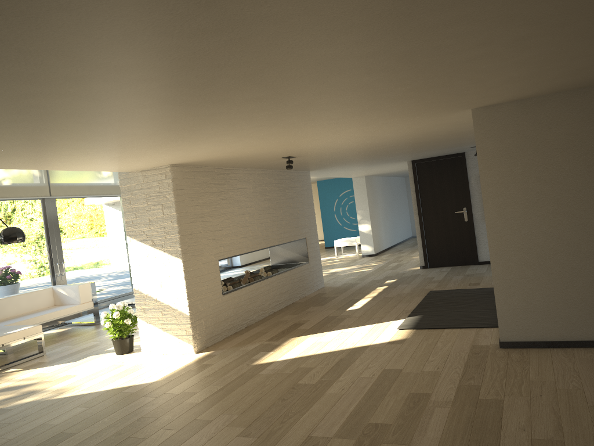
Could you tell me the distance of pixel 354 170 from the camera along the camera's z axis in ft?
32.4

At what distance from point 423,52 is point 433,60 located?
187 mm

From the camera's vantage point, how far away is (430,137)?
5845 millimetres

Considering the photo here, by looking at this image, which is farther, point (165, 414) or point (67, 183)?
point (67, 183)

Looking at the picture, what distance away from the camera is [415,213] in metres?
9.23

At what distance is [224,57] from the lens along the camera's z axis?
2.04 m

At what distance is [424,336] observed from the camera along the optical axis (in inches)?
190

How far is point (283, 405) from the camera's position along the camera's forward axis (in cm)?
354

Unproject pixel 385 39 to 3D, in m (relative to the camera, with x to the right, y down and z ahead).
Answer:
(0.36, -0.71, 2.07)

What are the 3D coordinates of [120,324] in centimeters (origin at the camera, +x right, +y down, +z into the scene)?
(-192, 118, 561)

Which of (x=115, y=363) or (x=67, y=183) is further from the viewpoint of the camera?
(x=67, y=183)

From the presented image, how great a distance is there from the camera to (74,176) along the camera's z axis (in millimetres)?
9191

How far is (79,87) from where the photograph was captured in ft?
7.17

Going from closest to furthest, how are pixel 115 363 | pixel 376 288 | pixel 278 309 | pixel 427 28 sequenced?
pixel 427 28 < pixel 115 363 < pixel 278 309 < pixel 376 288

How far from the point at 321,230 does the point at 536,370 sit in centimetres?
1715

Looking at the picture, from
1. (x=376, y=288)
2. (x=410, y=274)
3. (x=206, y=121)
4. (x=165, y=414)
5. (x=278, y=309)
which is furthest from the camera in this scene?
(x=410, y=274)

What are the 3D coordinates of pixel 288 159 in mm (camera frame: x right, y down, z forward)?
(-99, -667, 6028)

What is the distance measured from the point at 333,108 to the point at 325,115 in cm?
22

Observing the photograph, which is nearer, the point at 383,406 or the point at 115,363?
the point at 383,406

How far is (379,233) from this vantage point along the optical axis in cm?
1295

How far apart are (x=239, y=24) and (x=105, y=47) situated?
18.6 inches

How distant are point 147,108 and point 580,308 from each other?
344 centimetres

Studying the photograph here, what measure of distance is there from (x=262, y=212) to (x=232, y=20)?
17.5 ft
